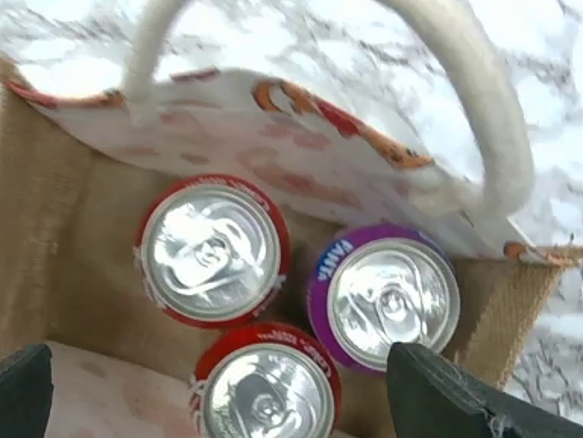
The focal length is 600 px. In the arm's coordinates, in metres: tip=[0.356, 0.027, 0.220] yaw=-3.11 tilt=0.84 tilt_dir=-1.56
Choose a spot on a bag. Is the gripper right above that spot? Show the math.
Bag: at (49, 216)
Spot straight below the gripper: (223, 316)
Error right in the image ≈ -0.083 m
Error up in the image ≈ 0.043 m
Image right, in the arm's axes = (cos(yaw), sin(yaw)) = (cos(-3.11), sin(-3.11)) = (-1.000, -0.032)
Image up, in the arm's axes = (-sin(yaw), cos(yaw)) = (0.032, -1.000)
Move = error right × image right + error up × image up = -0.083 × (-1.000, -0.032) + 0.043 × (0.032, -1.000) = (0.084, -0.040) m
New position = tip + move = (0.356, 0.027) + (0.084, -0.040) = (0.440, -0.013) m
Distance to move = √(0.084² + (-0.040)²) = 0.093 m
Lined up (within 0.02 m)? 0.093 ≥ 0.02, so no
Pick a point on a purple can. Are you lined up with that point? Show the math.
Purple can: at (384, 300)
Spot straight below the gripper: (223, 316)
Error right in the image ≈ 0.065 m
Error up in the image ≈ 0.005 m
Image right, in the arm's axes = (cos(yaw), sin(yaw)) = (cos(-3.11), sin(-3.11)) = (-1.000, -0.032)
Image up, in the arm's axes = (-sin(yaw), cos(yaw)) = (0.032, -1.000)
Move = error right × image right + error up × image up = 0.065 × (-1.000, -0.032) + 0.005 × (0.032, -1.000) = (-0.065, -0.007) m
New position = tip + move = (0.356, 0.027) + (-0.065, -0.007) = (0.291, 0.020) m
Distance to move = √((-0.065)² + (-0.007)²) = 0.065 m
Lined up (within 0.02 m)? 0.065 ≥ 0.02, so no
